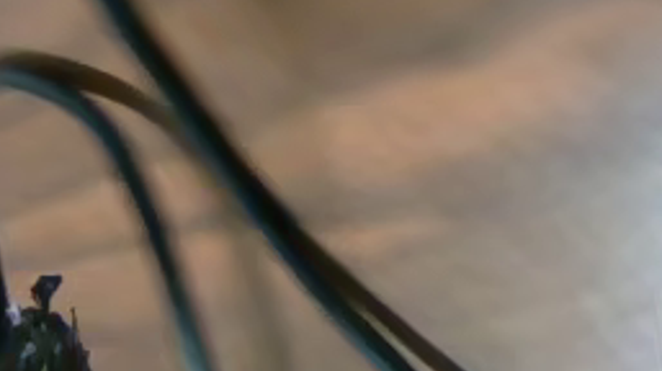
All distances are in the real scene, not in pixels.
distance from the spot at (521, 191) to the spot at (413, 168) - 1.8 centimetres
the spot at (624, 19) distance to camera - 9.4 centimetres
the spot at (413, 168) depth from viewpoint - 12.5 centimetres
the spot at (215, 42) / the spot at (521, 27) distance - 5.5 centimetres
measured distance the spot at (624, 19) to the spot at (472, 194) - 3.6 centimetres
the spot at (521, 27) camera range - 10.3 centimetres
the spot at (472, 194) z distance from camera - 12.0 centimetres
